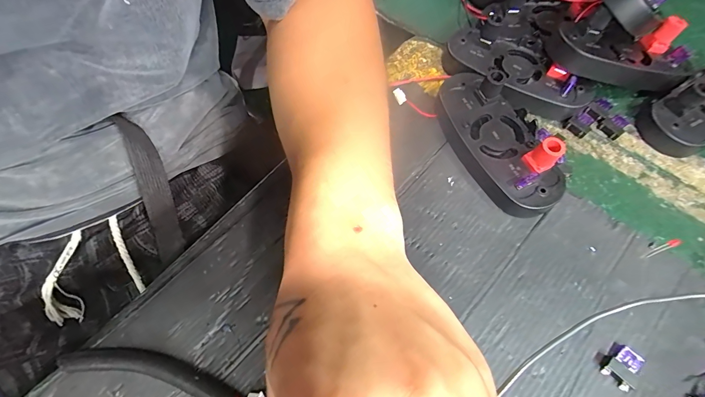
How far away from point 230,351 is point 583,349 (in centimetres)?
20.4

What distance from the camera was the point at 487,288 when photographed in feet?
0.679

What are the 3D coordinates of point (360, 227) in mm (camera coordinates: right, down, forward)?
(4, 13, 148)

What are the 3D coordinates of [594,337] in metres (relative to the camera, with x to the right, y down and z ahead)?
(0.141, 0.081, 0.192)

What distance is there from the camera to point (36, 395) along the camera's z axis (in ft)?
0.603

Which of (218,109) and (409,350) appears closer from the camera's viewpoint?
(409,350)

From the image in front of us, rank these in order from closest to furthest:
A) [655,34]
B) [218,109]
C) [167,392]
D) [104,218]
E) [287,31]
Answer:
[167,392] → [287,31] → [655,34] → [104,218] → [218,109]

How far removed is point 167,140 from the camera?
0.327 m

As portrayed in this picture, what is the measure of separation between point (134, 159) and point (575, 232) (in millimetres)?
357

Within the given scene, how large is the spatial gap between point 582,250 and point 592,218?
2.4 centimetres

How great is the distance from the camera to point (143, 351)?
0.188 meters

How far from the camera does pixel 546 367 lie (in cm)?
18.6

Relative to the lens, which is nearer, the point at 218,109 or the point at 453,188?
the point at 453,188

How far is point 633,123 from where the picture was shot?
25.3 centimetres

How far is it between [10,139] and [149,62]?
123 millimetres

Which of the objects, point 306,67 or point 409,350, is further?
point 306,67

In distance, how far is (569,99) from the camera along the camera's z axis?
243mm

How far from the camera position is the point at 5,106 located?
0.248m

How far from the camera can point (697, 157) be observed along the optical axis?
0.244 metres

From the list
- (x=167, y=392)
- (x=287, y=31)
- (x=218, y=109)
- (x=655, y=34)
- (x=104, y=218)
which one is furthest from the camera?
(x=218, y=109)

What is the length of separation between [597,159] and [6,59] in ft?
1.451

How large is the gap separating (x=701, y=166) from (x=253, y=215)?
0.327 m

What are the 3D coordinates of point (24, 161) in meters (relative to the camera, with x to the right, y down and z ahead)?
(-0.263, -0.029, 0.264)
